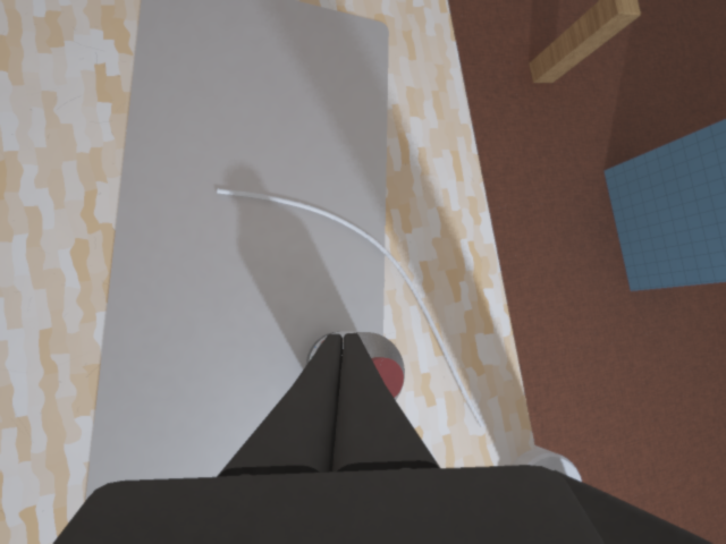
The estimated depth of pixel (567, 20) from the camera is 1.7 metres.
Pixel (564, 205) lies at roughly 1.6 metres from the camera.
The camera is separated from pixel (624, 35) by 1.8 metres.
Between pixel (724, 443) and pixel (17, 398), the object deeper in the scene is pixel (724, 443).
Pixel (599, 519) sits 0.4 metres from the camera.
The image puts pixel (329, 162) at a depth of 0.5 metres.
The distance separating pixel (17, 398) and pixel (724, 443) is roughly 2.3 metres.
